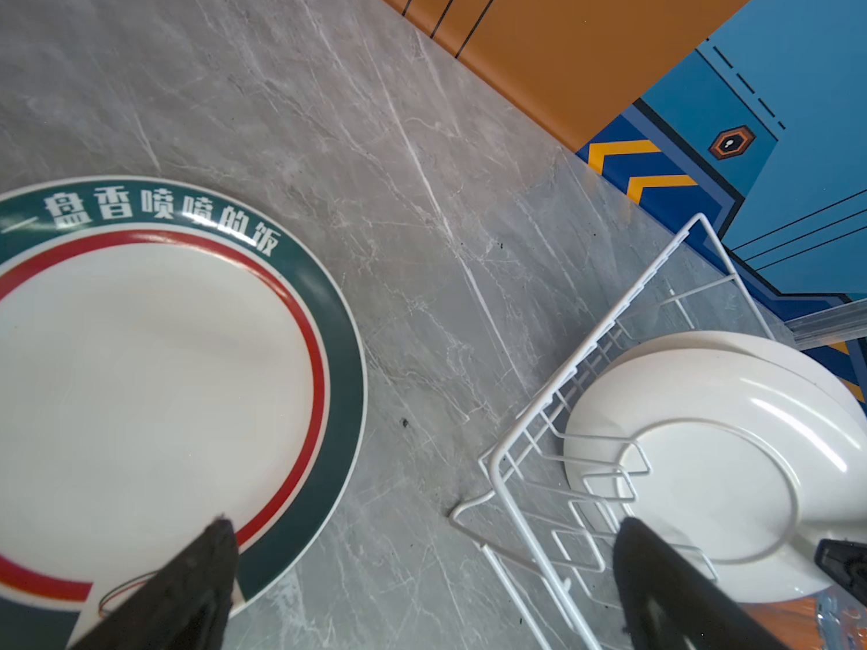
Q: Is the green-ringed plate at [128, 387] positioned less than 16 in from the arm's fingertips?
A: Yes.
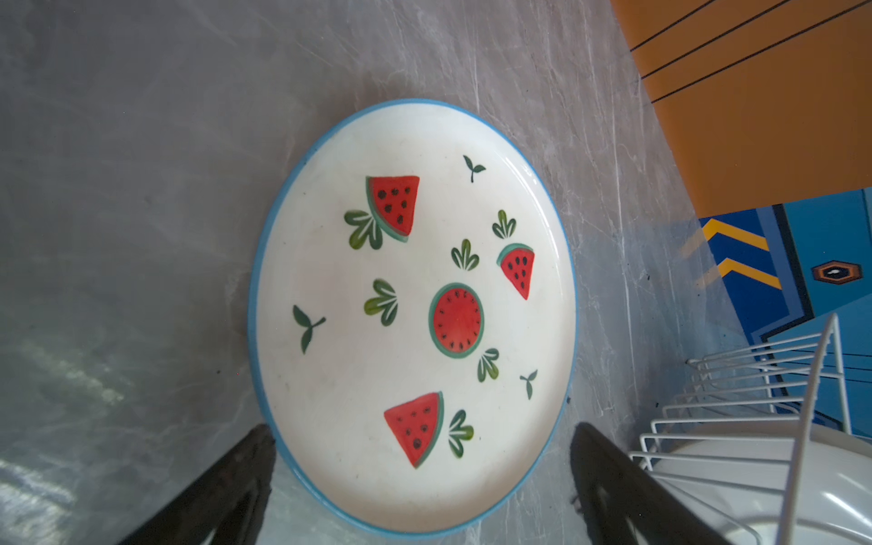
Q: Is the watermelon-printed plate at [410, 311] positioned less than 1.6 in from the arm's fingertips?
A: No.
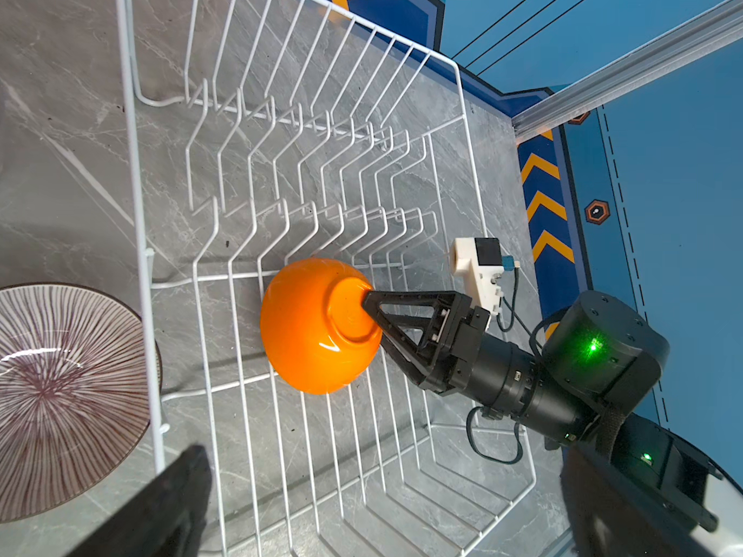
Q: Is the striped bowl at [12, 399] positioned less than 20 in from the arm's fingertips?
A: Yes.
